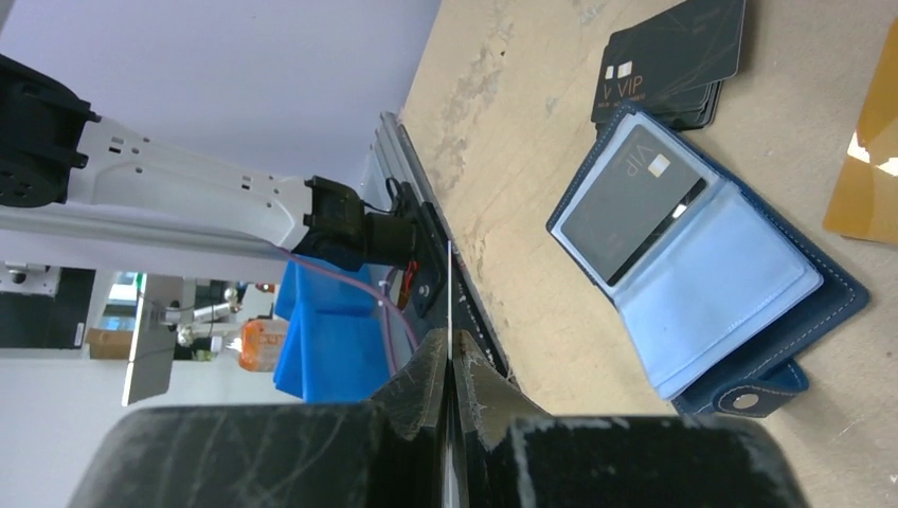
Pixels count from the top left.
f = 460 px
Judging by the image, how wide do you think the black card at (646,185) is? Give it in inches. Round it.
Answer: 2 in.
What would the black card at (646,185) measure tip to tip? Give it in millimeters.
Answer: 83 mm.
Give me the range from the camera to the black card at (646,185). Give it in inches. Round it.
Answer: 10 in.
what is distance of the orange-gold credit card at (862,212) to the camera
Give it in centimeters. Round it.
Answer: 18 cm.
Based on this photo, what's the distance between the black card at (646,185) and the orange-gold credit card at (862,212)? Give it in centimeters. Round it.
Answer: 10 cm.
